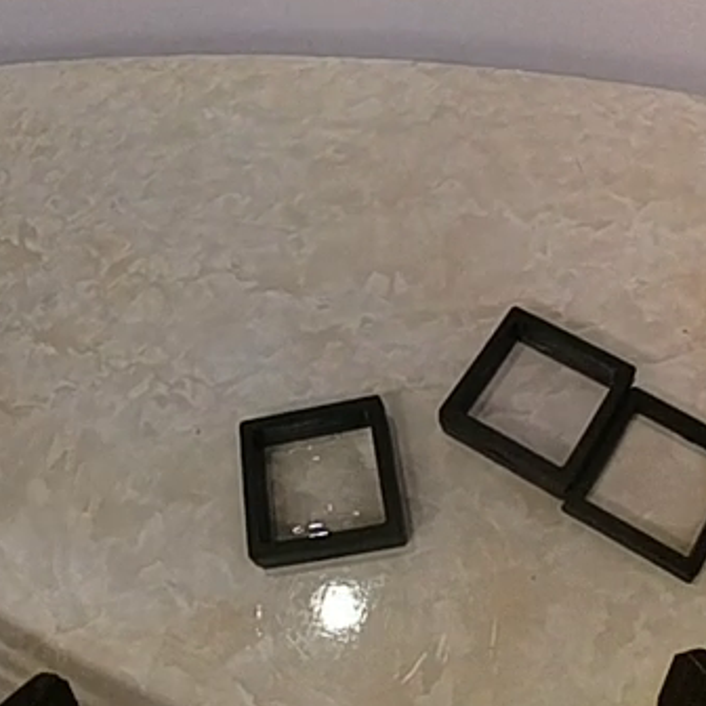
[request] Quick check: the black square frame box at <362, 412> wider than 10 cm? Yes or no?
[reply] no
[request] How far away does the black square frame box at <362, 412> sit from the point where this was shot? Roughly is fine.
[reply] Around 34 cm.
